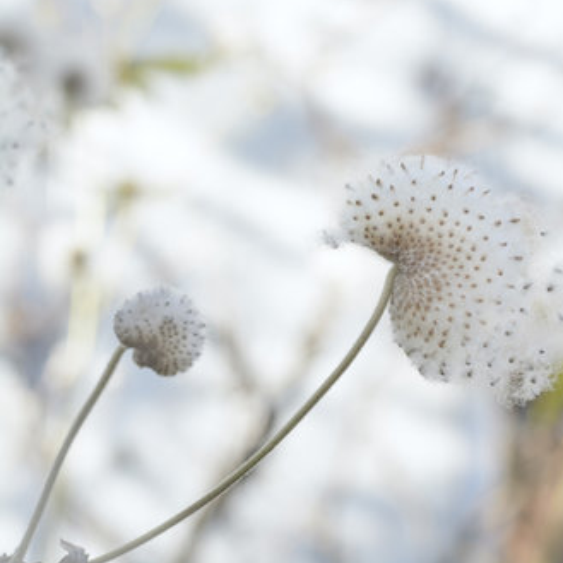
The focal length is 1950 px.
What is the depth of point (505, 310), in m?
0.234
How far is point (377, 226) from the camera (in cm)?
23.1
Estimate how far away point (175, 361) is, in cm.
22.5
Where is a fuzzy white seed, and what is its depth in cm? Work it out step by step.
Location: (464, 279)
Edge pixels: (382, 166), (550, 385)
Span in pixels = sqrt((550 - 382)^2 + (385 - 166)^2) = 276 px
Real span: about 3.3 cm
Depth = focal length * real span / span in pixels = 1950 * 3.3 / 276 = 23.3 cm
